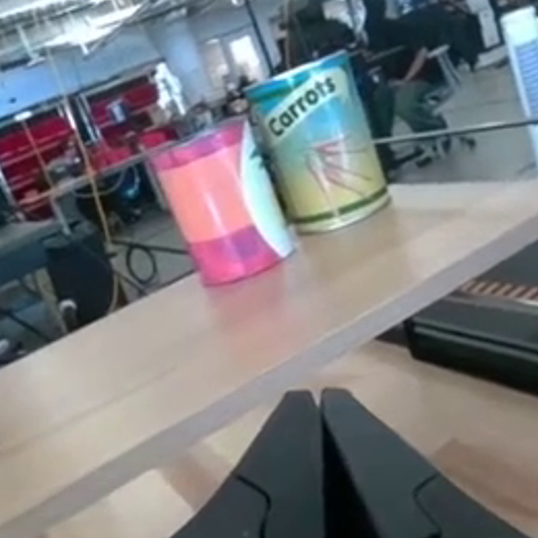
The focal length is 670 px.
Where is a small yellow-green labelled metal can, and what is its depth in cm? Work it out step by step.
Position in the image: (309, 110)
Endpoints: (271, 160), (368, 131)
Apparent span = sqrt((368 - 271)**2 + (160 - 131)**2) = 101 px
Physical span ~ 6.6 cm
Distance from the camera = focal length * physical span / apparent span = 670 * 6.6 / 101 = 43.8 cm
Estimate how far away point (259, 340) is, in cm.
31.1
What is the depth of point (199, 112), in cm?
419.9
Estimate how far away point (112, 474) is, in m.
0.256
